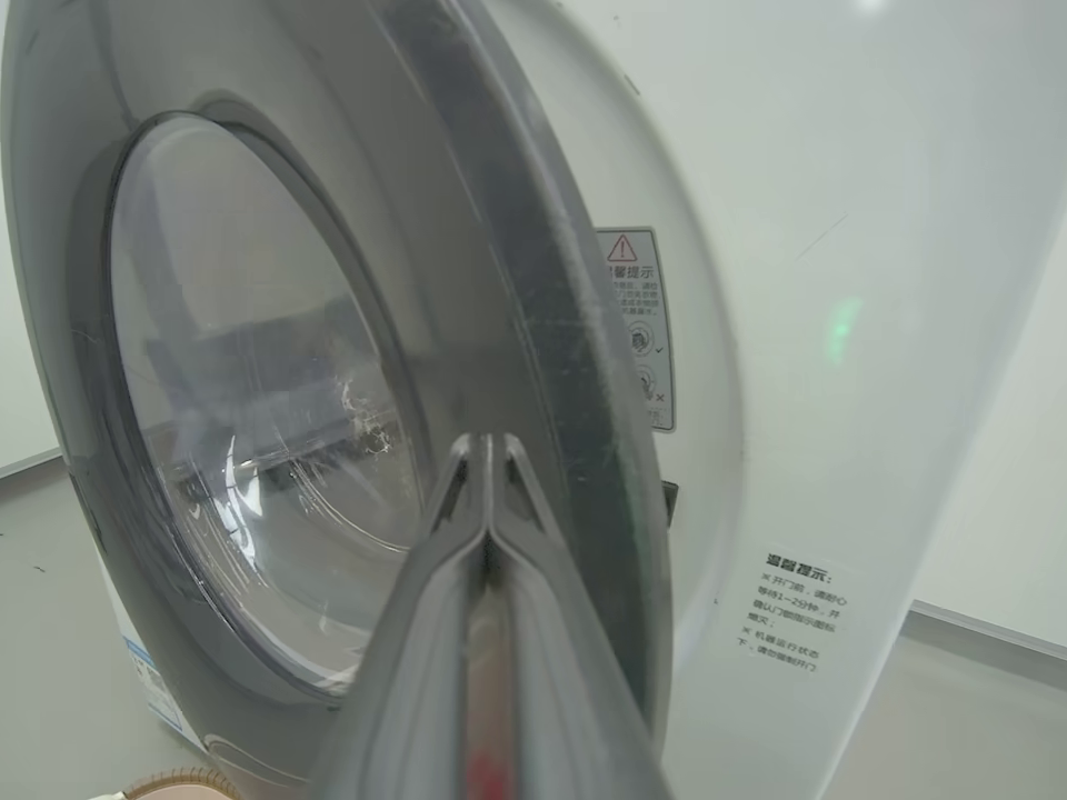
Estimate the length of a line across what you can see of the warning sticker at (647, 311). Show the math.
Real size ≈ 6.9 cm
Opposite edges: (624, 229), (674, 406)
Apparent size = √((674 − 624)² + (406 − 229)²) = 184 px
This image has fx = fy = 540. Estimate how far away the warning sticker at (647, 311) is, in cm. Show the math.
Distance from the camera = focal length × real size / apparent size = 540 × 6.9 / 184 = 20.2 cm
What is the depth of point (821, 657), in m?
0.20
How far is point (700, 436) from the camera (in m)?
0.21
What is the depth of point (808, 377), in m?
0.17
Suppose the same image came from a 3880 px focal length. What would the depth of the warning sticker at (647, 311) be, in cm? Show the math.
Distance from the camera = focal length × real size / apparent size = 3880 × 6.9 / 184 = 145.5 cm
